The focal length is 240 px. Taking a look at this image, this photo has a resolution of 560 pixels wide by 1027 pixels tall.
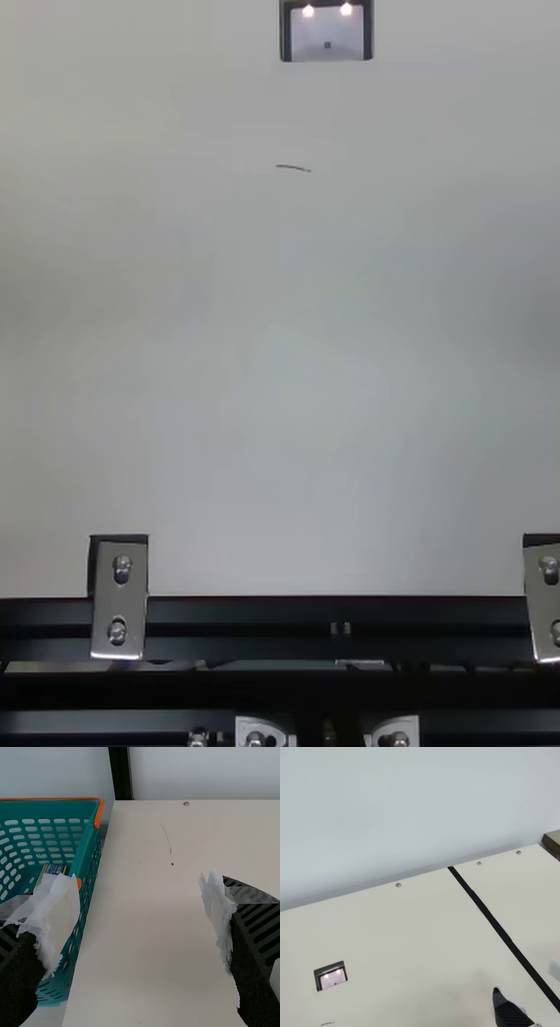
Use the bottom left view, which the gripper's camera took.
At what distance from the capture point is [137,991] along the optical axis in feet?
0.943

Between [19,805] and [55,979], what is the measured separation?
0.381 meters

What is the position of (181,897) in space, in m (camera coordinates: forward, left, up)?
(0.369, -0.064, -0.017)

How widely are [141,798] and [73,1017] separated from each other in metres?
0.502

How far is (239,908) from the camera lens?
93 mm

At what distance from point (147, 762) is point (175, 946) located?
42.9 centimetres

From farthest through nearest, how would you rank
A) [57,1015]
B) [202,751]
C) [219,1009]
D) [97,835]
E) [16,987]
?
1. [202,751]
2. [97,835]
3. [57,1015]
4. [219,1009]
5. [16,987]

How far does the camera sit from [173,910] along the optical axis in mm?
355

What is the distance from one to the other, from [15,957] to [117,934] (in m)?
0.257

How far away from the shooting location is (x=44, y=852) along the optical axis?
0.579 metres

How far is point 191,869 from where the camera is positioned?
0.405 m

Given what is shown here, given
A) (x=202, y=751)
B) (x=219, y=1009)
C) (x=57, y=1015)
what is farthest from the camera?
(x=202, y=751)

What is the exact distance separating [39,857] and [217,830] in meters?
0.411

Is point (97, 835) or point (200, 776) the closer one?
point (97, 835)

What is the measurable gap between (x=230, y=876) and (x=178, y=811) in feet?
0.677

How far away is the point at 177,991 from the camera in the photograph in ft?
0.931

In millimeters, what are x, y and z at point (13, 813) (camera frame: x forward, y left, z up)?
(516, 262, 154)

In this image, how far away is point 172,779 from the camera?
22.29 inches

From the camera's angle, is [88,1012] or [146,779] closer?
[88,1012]

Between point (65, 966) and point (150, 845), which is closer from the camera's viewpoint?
point (65, 966)

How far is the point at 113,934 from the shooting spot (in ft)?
1.110

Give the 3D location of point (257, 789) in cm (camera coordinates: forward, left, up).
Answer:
(56.0, -28.7, 23.9)

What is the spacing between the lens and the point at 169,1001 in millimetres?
277
